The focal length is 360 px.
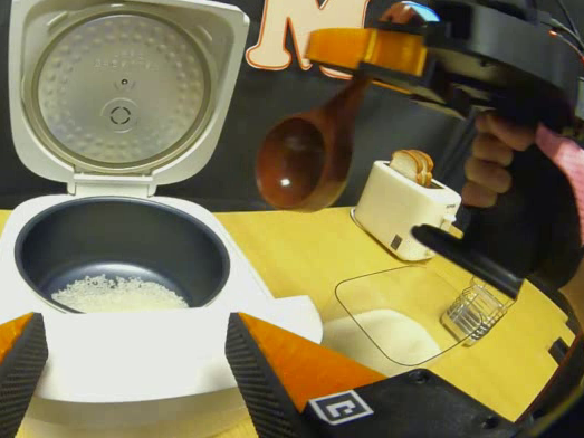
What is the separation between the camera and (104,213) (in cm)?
33.9

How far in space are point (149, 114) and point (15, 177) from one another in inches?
16.47

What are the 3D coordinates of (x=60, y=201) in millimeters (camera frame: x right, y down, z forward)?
(-233, -15, 307)

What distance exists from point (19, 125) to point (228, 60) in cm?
22.1

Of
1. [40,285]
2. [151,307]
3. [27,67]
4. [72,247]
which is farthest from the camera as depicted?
[151,307]

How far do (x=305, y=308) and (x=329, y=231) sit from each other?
546 millimetres

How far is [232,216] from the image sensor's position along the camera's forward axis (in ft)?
2.370

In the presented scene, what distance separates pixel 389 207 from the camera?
0.761 metres

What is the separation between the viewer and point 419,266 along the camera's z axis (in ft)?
2.368

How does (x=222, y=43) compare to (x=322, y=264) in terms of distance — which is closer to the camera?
(x=222, y=43)

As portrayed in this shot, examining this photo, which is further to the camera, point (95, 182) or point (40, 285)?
point (95, 182)

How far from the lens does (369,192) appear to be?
81.4cm

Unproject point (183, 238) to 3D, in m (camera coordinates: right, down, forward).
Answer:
(-0.115, 0.025, 0.369)

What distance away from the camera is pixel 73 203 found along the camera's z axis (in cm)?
30.5

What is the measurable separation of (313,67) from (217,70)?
1.583 feet

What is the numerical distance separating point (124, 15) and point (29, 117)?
14.6cm

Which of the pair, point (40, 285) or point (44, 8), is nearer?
point (44, 8)

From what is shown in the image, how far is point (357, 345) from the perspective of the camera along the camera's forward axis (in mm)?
451

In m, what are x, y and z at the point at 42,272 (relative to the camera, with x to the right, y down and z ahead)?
(-0.240, 0.070, 0.290)

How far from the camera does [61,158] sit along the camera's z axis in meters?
0.303

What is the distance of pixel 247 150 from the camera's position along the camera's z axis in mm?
789

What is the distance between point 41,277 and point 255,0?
2.186ft

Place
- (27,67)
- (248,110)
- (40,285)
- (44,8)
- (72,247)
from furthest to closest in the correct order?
1. (248,110)
2. (72,247)
3. (40,285)
4. (27,67)
5. (44,8)
